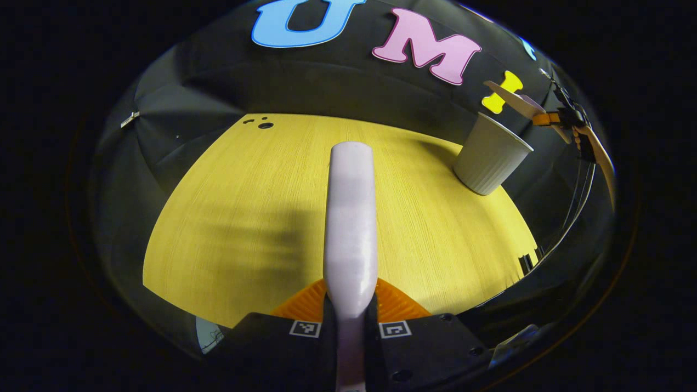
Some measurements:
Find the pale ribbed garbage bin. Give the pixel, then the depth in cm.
(492, 157), 33.9 centimetres
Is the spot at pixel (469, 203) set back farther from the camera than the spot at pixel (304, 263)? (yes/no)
Yes
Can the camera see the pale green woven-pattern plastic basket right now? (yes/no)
No
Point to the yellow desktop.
(244, 217)
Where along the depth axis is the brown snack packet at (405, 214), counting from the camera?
I can't spot any brown snack packet.
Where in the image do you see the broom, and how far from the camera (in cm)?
I can't spot any broom.
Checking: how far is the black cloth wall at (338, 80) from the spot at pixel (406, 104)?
25.7 centimetres
